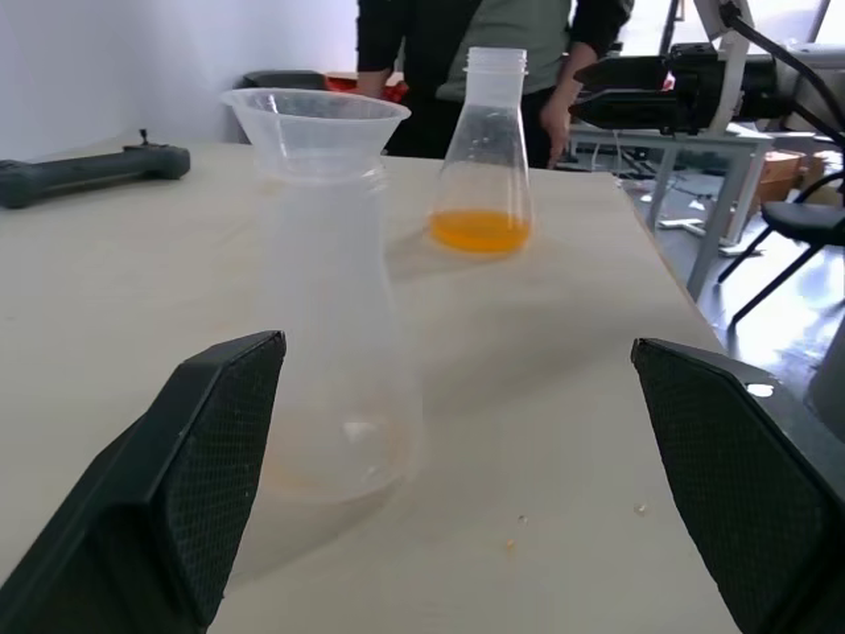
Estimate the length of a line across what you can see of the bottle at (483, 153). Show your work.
Real size ≈ 15.8 cm
Edges: (480, 251), (487, 49)
Size in pixels = √((487 − 480)² + (251 − 49)²) = 202 px
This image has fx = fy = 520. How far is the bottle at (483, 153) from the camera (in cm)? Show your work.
Distance = focal length × real size / size in pixels = 520 × 15.8 / 202 = 40.7 cm
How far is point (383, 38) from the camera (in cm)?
95.2
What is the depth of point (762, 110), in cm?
34.6
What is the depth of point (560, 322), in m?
0.357
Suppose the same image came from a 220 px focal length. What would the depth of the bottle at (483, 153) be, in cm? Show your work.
Distance = focal length × real size / size in pixels = 220 × 15.8 / 202 = 17.2 cm
